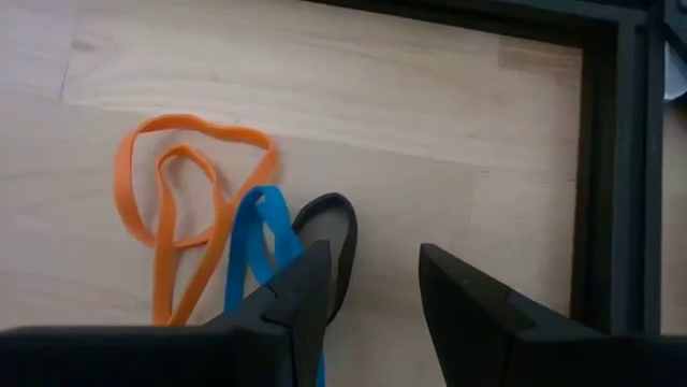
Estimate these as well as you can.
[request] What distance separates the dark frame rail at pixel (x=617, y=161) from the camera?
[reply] The range from the camera to the dark frame rail at pixel (x=617, y=161) is 13.7 cm.
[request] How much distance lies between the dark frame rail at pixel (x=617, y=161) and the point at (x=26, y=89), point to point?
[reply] Measured in 3D, the distance from the dark frame rail at pixel (x=617, y=161) to the point at (x=26, y=89) is 24.3 cm.
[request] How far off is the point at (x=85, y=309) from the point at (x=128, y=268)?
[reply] The distance separating the point at (x=128, y=268) and the point at (x=85, y=309) is roughly 2.2 cm.
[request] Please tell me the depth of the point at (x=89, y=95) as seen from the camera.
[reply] The point at (x=89, y=95) appears at a camera distance of 14.4 cm.
